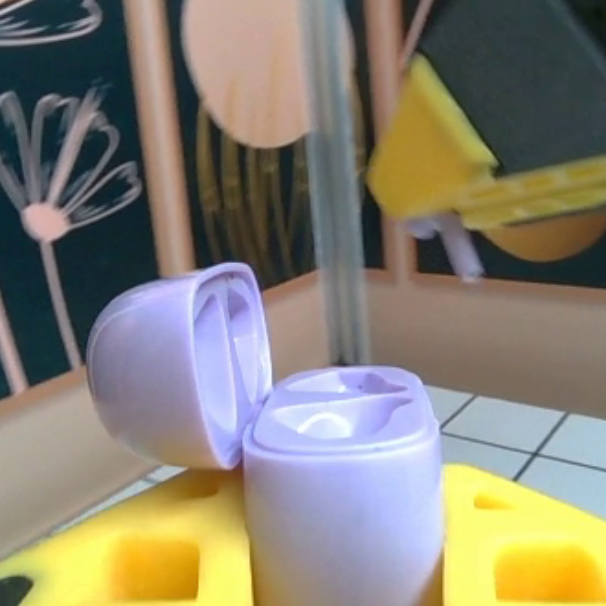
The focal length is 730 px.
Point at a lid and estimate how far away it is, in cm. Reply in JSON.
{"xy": [180, 355], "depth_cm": 7.0}
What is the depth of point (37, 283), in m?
0.608
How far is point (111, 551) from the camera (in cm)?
6.8
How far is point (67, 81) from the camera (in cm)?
62.2
